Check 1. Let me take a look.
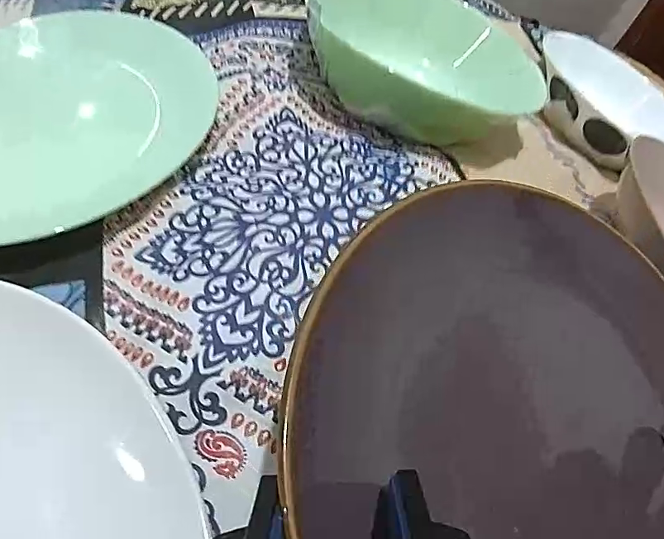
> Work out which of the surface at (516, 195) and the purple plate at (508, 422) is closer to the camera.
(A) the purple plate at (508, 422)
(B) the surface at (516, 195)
(A) the purple plate at (508, 422)
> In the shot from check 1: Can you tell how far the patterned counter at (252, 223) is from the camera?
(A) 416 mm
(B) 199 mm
(B) 199 mm
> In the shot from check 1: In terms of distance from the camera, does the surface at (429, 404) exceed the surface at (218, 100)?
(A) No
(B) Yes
(A) No
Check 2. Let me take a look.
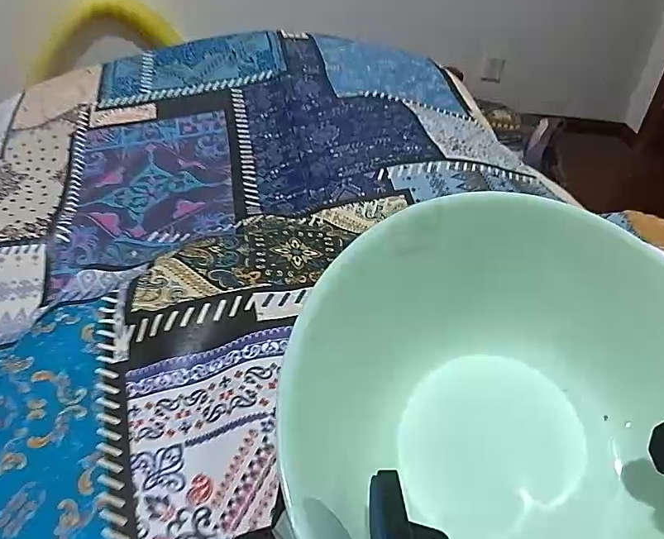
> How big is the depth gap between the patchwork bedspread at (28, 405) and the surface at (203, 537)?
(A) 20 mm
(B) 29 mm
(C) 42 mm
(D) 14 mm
(C) 42 mm
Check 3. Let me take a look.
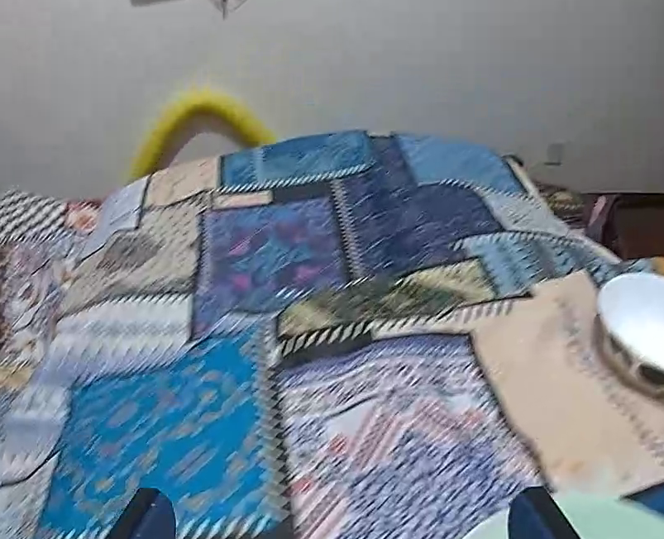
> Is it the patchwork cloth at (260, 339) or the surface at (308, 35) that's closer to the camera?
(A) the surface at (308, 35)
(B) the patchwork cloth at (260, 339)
(B) the patchwork cloth at (260, 339)
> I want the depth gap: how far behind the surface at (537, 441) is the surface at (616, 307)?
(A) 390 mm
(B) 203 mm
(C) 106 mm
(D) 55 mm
(C) 106 mm
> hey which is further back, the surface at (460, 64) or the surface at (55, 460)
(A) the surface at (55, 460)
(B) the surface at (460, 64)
(B) the surface at (460, 64)
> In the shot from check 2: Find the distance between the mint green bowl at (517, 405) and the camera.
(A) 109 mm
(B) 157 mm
(B) 157 mm
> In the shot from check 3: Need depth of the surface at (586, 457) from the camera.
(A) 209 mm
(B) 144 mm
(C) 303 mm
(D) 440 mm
(C) 303 mm
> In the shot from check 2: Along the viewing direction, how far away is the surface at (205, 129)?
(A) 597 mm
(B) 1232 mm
(A) 597 mm
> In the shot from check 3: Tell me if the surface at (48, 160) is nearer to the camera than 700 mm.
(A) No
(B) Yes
(A) No
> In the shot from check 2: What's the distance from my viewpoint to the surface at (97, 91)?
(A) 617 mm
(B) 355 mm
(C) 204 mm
(A) 617 mm
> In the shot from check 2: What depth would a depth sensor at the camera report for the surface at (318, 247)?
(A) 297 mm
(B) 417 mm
(B) 417 mm
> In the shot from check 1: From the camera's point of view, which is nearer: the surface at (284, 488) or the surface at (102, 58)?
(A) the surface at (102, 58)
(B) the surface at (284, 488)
(B) the surface at (284, 488)
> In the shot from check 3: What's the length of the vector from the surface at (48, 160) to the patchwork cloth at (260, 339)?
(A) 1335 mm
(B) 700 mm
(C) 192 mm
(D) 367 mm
(A) 1335 mm
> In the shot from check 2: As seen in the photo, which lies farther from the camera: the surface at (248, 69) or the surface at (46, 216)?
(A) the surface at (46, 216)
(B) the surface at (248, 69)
(B) the surface at (248, 69)
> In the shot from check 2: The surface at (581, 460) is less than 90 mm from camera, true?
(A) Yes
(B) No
(B) No
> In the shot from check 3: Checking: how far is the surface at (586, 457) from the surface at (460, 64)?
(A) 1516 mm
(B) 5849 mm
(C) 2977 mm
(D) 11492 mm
(A) 1516 mm
